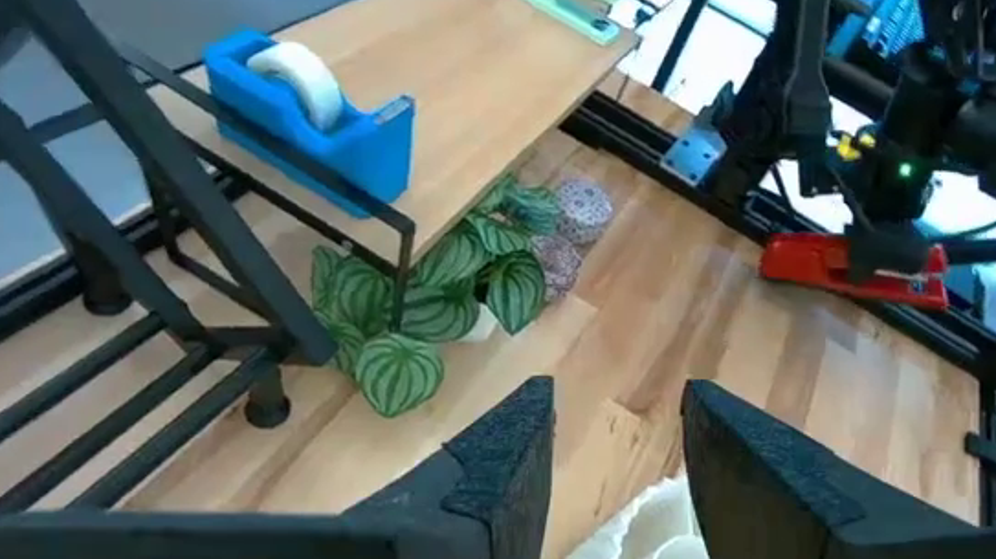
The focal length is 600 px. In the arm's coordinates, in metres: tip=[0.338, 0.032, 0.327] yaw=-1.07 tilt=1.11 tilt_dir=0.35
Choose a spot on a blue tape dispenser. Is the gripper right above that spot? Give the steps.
Blue tape dispenser: at (274, 81)
Spot straight below the gripper: below the image
Error right in the image ~ -0.143 m
Error up in the image ~ 0.239 m
Image right, in the arm's axes = (cos(yaw), sin(yaw)) = (cos(-1.07), sin(-1.07)) = (0.480, -0.877)
Image up, in the arm's axes = (-sin(yaw), cos(yaw)) = (0.877, 0.480)
Move = error right * image right + error up * image up = -0.143 * (0.480, -0.877) + 0.239 * (0.877, 0.480) = (0.141, 0.240) m
New position = tip + move = (0.338, 0.032) + (0.141, 0.240) = (0.479, 0.272) m
Distance to move = sqrt(0.141**2 + 0.240**2) = 0.278 m
Lined up (within 0.02 m)? 0.278 >= 0.02, so no
